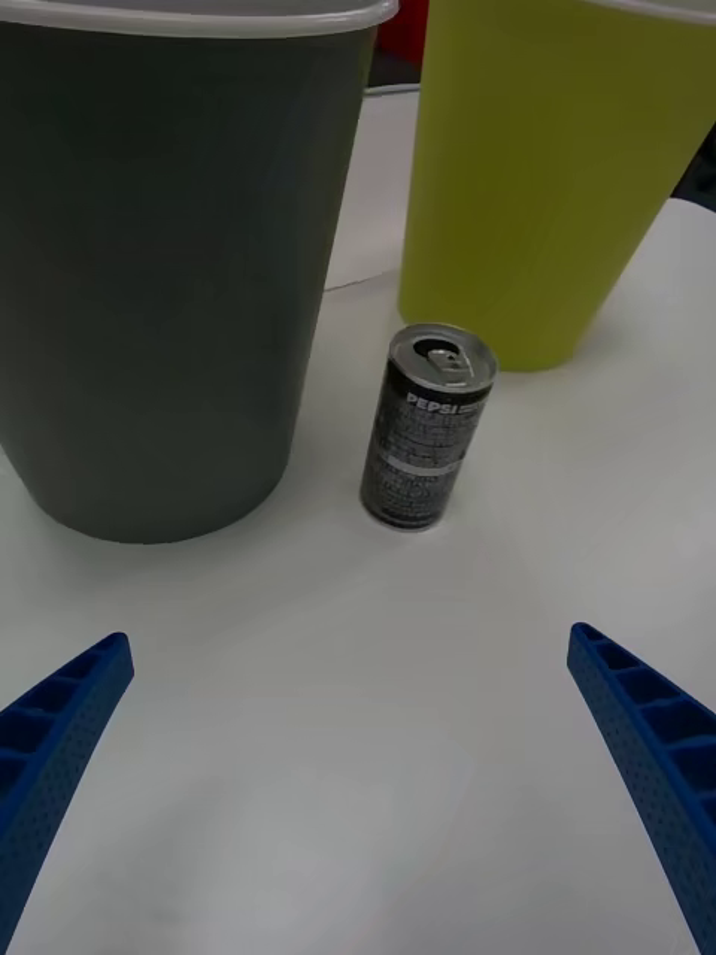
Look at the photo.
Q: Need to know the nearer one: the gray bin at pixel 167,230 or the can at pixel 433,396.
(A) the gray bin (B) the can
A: A
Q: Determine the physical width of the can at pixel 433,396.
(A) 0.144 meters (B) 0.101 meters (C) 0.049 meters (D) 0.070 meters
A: C
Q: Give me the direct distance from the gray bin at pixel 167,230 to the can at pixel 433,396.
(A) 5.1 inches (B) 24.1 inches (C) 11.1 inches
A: A
